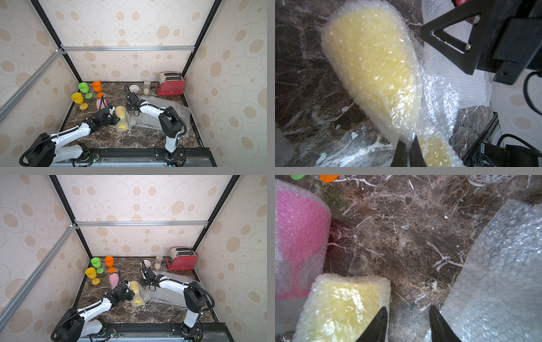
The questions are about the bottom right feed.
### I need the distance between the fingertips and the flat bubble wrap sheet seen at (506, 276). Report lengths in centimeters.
About 16.3cm

